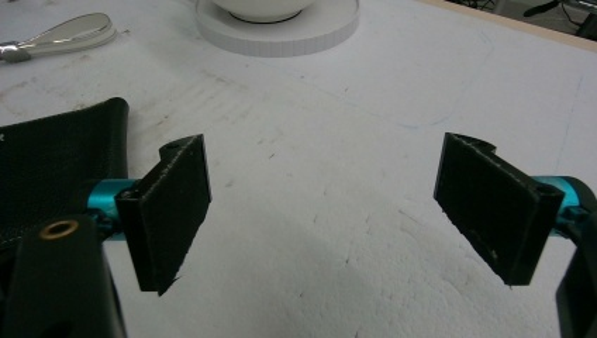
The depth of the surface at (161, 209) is 3 in.
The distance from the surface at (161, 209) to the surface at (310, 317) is 3 in.
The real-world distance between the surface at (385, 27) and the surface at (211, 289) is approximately 11 in.
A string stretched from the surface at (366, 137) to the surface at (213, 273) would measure 5 in.
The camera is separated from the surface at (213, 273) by 6 in.
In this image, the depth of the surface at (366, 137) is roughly 8 in.
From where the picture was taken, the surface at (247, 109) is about 9 in away.
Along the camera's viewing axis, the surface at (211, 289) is 6 in out.
